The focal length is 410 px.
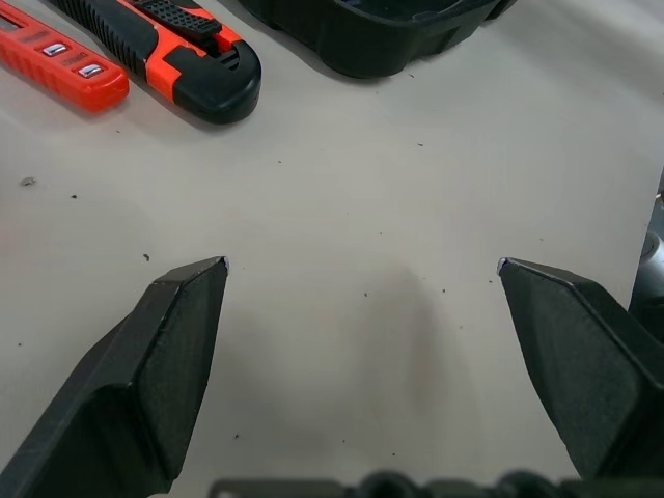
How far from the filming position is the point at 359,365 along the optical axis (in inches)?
4.57

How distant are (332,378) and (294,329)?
0.017 m

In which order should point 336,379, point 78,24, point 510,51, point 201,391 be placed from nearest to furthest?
point 201,391, point 336,379, point 78,24, point 510,51

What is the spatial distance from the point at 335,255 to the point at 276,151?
0.148 feet

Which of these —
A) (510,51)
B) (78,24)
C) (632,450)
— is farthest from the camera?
(510,51)

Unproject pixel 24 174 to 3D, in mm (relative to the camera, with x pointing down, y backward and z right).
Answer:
(-22, -116, -88)

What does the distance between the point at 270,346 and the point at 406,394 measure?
0.041 m

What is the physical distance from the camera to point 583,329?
70mm

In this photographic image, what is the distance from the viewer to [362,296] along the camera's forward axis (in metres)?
0.127

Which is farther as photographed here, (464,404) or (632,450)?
(464,404)

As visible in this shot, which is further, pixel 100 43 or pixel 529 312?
pixel 100 43

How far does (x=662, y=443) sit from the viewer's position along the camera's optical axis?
58 mm

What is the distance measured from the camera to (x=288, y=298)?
0.119 m

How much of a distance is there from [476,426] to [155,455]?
8.6cm

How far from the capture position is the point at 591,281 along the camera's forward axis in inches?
2.99

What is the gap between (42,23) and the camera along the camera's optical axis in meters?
0.134

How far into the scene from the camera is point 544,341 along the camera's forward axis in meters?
0.082

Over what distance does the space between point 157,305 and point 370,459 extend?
0.224 feet

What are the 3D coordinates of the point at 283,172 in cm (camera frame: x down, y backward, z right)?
(-2.7, -14.3, -1.7)

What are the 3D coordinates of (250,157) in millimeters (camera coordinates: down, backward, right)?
(-32, -143, -28)

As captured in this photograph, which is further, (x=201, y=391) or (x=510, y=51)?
(x=510, y=51)

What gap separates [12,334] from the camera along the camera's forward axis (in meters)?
0.096

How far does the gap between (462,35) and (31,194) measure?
0.208m
